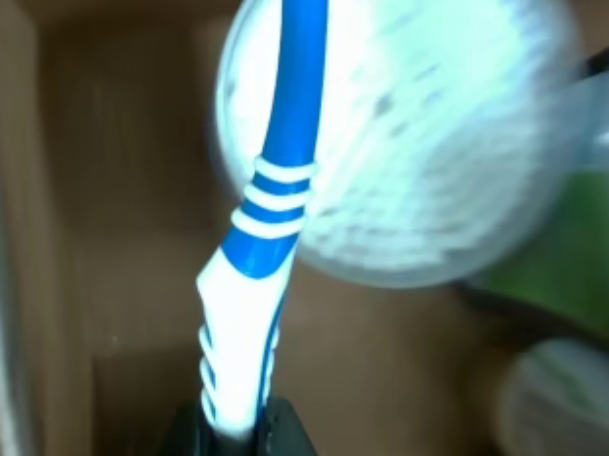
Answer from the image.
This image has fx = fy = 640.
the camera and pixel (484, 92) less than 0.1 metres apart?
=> nope
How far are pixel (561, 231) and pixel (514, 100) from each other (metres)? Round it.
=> Around 0.03 metres, point to point.
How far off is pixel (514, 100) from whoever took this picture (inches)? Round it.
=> 6 inches, roughly.
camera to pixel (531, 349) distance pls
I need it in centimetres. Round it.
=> It's about 20 centimetres away.
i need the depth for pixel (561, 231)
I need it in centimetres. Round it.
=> The camera is 15 centimetres from pixel (561, 231).
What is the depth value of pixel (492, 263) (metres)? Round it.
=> 0.15 metres, roughly.
